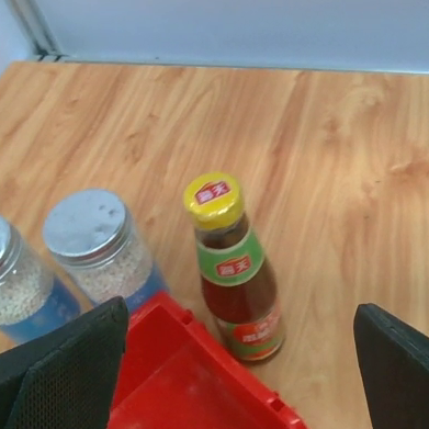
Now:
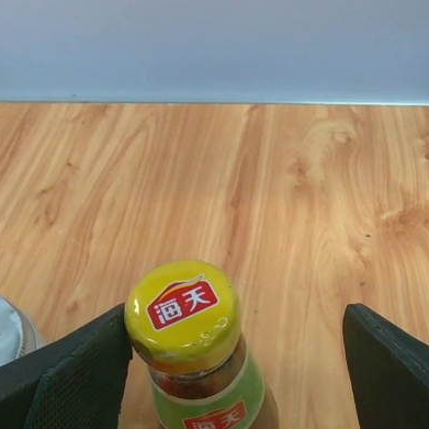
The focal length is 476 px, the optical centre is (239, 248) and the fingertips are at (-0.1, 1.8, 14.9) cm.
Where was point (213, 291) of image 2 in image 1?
[228, 185]
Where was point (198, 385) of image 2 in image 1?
[222, 240]
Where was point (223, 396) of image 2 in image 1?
[235, 249]
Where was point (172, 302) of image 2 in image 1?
[207, 191]
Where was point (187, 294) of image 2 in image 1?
[215, 187]
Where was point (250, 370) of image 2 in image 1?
[253, 236]
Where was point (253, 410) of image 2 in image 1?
[256, 264]
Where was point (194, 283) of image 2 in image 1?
[219, 182]
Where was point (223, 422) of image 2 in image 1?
[237, 268]
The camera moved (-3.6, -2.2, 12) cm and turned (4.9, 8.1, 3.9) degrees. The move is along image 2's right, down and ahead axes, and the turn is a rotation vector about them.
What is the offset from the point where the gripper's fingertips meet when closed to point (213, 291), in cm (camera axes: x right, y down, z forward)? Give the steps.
In image 1: (228, 185)
Lens distortion: small
Corrected for the turn = (228, 185) rotated by (-4.9, -8.1, -3.9) degrees = (157, 229)
Parallax in y = 229 - 291 = -62 px
Pixels from centre = 229 - 248 = -19 px
Depth = (focal length * move down - pixels from centre * move ahead) / parallax = (476 * (-2.2) - (-19) * 12) / (-62) = (-1047.2 - (-228)) / (-62) = -819.2 / (-62) = 13.2 cm
Right of the camera = (x - centre x) * depth / focal length = (213 - 239) * 13.2 / 476 = -0.7 cm
Down from the camera = (y - centre y) * depth / focal length = (291 - 248) * 13.2 / 476 = 1.2 cm
From the fingertips = (right, down, depth) - fingertips = (-0.7, 1.2, 13.2) - (-0.1, 1.8, 14.9) = (-0.6, -0.6, -1.7) cm
Is that point where the fingertips would close? maybe
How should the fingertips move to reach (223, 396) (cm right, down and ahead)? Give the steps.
In image 1: (235, 249)
Lens distortion: small
Corrected for the turn = (235, 249) rotated by (-4.9, -8.1, -3.9) degrees = (169, 293)
Parallax in y = 293 - 396 = -103 px
Pixels from centre = 293 - 248 = 45 px
Depth = (focal length * move down - pixels from centre * move ahead) / parallax = (476 * (-2.2) - 45 * 12) / (-103) = (-1047.2 - 540) / (-103) = -1587.2 / (-103) = 15.4 cm
Right of the camera = (x - centre x) * depth / focal length = (223 - 239) * 15.4 / 476 = -0.5 cm
Down from the camera = (y - centre y) * depth / focal length = (396 - 248) * 15.4 / 476 = 4.8 cm
From the fingertips = (right, down, depth) - fingertips = (-0.5, 4.8, 15.4) - (-0.1, 1.8, 14.9) = (-0.4, 3.0, 0.5) cm
Is that point where the fingertips would close? no
